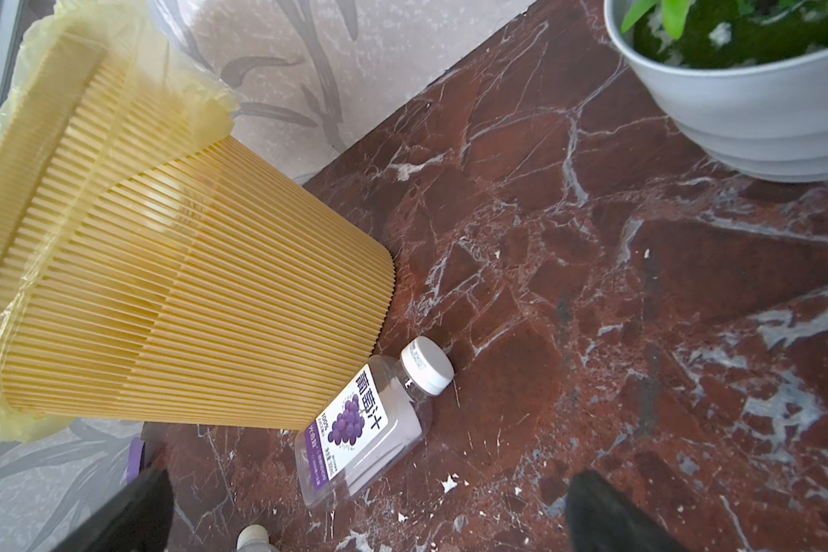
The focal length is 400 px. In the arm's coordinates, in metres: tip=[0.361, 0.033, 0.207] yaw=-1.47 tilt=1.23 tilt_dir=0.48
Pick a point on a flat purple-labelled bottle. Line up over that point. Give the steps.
Flat purple-labelled bottle: at (363, 429)
Where the gripper would land: (629, 519)
Error right in the image: about -0.157 m
Error up in the image: about 0.062 m
Image right, in the arm's axes = (cos(yaw), sin(yaw)) = (cos(-1.47), sin(-1.47)) = (0.101, -0.995)
Image up, in the arm's axes = (-sin(yaw), cos(yaw)) = (0.995, 0.101)
Move = error right * image right + error up * image up = -0.157 * (0.101, -0.995) + 0.062 * (0.995, 0.101) = (0.046, 0.162) m
New position = tip + move = (0.361, 0.033) + (0.046, 0.162) = (0.407, 0.195) m
Distance to move = sqrt(0.046^2 + 0.162^2) = 0.168 m
Lined up before the move (within 0.02 m)? 0.168 >= 0.02, so no
